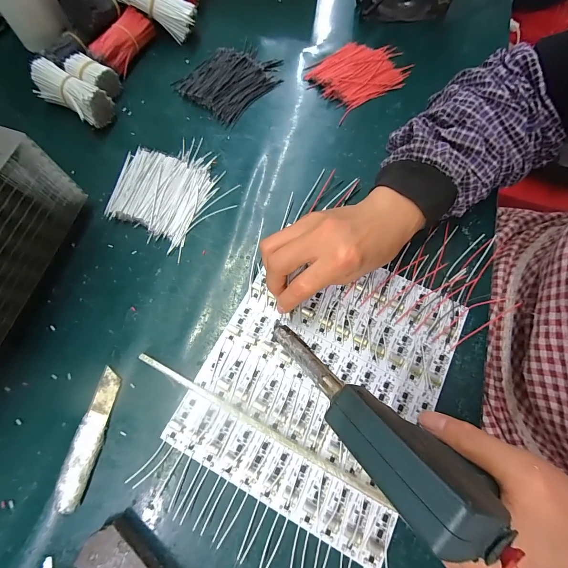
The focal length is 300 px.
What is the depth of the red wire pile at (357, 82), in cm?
37.9
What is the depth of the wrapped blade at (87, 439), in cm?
24.3
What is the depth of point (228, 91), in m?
0.368
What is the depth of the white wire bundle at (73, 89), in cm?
34.1
